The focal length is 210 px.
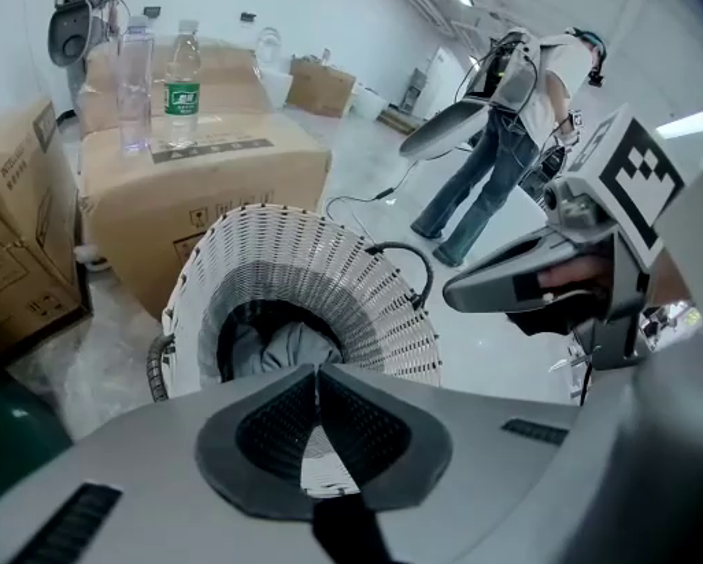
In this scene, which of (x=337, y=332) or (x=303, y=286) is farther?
(x=337, y=332)

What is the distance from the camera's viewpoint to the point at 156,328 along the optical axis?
0.438 metres

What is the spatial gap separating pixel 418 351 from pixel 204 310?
370 millimetres

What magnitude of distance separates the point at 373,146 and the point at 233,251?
7.970 ft

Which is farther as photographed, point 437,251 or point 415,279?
point 437,251

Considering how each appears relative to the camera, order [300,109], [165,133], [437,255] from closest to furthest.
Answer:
1. [165,133]
2. [437,255]
3. [300,109]

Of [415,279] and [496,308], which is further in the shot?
[415,279]

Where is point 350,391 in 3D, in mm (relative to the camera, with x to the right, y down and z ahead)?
(0, 47, 83)

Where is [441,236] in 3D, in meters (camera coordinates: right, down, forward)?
(0.681, -0.327, 1.488)

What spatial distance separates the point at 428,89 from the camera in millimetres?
3389

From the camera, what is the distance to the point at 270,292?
19.50 inches

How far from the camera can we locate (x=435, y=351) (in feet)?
1.039

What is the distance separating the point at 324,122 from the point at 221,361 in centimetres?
269.0

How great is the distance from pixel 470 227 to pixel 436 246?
27.0cm

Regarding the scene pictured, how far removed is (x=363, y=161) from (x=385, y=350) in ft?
6.033

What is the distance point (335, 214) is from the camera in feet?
3.623

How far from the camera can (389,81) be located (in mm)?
3039

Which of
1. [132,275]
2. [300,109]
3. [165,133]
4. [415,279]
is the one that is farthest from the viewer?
[300,109]

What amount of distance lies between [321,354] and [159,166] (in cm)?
47.4

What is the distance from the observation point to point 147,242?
0.254 m

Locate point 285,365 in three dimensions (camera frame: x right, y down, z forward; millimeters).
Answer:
(-138, 184, 418)

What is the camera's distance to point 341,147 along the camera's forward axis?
69.20 inches

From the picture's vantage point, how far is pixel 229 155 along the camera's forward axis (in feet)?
0.968
